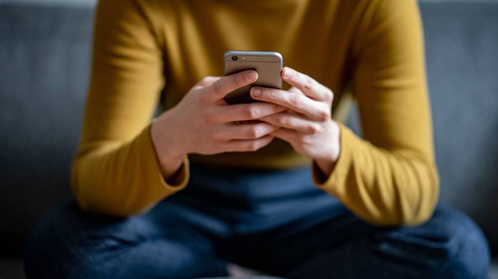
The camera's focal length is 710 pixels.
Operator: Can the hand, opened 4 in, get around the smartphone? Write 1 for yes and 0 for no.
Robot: 1
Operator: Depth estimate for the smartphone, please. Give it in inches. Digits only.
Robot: 31.8
